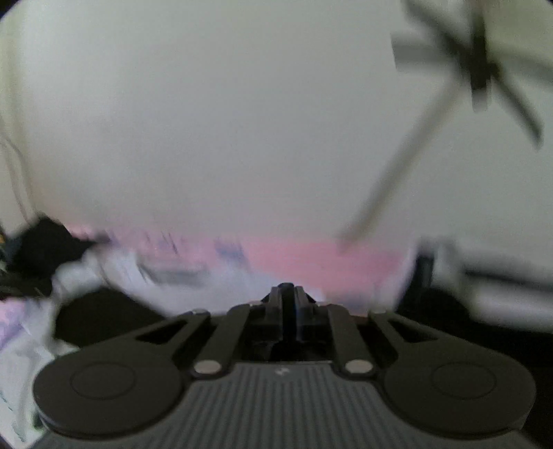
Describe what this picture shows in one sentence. A dark gripper at the bottom edge faces a blurry pink surface with white and black cloth-like items on it, in front of a pale wall.
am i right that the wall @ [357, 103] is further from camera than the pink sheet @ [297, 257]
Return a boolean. false
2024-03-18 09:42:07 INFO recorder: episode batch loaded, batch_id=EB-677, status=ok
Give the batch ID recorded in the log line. EB-677
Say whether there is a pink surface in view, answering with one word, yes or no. Yes
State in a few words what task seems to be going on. Possibly handling clothes or cloth
